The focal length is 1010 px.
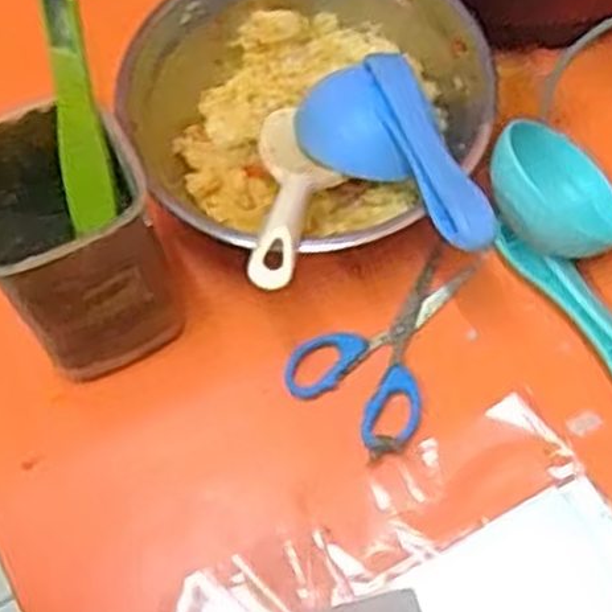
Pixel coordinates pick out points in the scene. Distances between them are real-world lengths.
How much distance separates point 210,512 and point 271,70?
0.986 ft

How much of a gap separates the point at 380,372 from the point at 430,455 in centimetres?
6.0

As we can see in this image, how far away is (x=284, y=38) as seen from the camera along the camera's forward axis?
692 millimetres

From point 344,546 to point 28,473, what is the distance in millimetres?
193

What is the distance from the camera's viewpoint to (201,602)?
569 mm

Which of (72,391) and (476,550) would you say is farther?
(72,391)

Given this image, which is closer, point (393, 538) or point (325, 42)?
point (393, 538)

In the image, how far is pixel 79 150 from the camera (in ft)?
1.835

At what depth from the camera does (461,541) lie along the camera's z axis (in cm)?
56.5

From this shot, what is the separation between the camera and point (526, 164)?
23.81 inches

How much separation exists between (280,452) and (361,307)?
0.102 metres

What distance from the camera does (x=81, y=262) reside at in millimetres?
515

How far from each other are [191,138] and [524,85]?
0.767 ft

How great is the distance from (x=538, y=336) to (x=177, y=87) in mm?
290

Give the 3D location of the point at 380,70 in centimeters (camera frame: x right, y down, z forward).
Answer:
(4.6, -14.5, 61.4)

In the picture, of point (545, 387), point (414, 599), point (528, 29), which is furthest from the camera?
point (528, 29)

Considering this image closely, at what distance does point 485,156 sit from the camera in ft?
1.971

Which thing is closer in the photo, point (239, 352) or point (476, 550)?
point (476, 550)

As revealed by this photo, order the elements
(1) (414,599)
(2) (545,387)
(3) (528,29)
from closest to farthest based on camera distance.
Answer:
(1) (414,599) < (2) (545,387) < (3) (528,29)

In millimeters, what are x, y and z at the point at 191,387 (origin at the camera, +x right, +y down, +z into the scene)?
(-69, 49, 624)

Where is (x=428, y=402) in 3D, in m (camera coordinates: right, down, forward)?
(0.074, 0.058, 0.604)

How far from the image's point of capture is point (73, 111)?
0.542 m

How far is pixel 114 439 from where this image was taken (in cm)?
62.4
